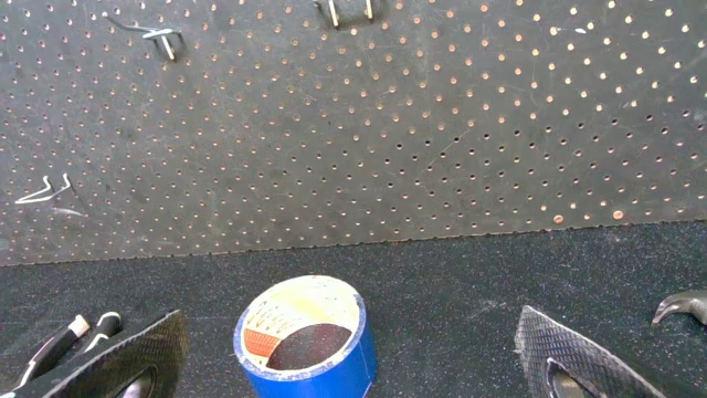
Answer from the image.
Which way, closer to the camera or farther from it, must the blue tape roll located at (339, 377) be carried to arrive at the pegboard located at (453, 117)?
farther
In the frame, is the pegboard located at (453, 117) left or right of the gripper jaws?
right
In the wrist camera image, does the pegboard located at (453, 117) need to be moved right or left to be at the blue tape roll located at (339, 377)?
left
Based on this camera view, which vertical direction (down or up) increases the gripper's clearance from the blue tape roll located at (339, 377)?
up
From the pegboard located at (453, 117), is the blue tape roll located at (339, 377) down or up in the frame?
down
